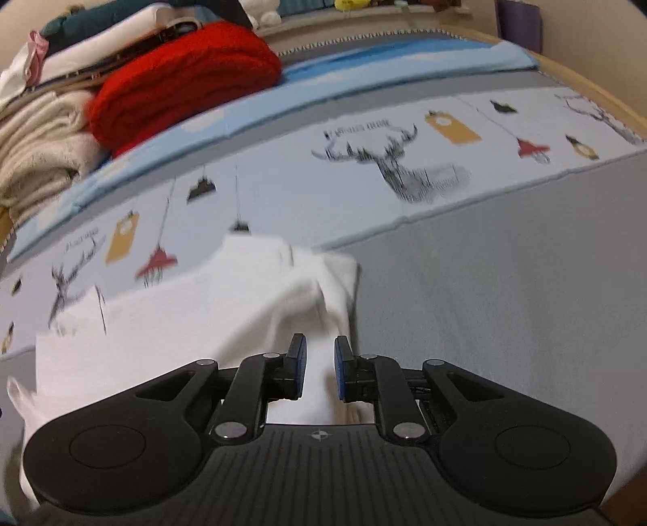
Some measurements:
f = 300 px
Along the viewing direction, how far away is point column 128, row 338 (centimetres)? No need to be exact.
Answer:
32 cm
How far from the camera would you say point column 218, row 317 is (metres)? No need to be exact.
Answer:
0.31 m
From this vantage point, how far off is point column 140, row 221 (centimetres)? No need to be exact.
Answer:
49 cm
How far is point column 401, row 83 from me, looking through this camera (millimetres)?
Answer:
617 mm
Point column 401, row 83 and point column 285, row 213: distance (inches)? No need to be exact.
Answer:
20 in
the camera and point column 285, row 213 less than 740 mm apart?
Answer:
yes
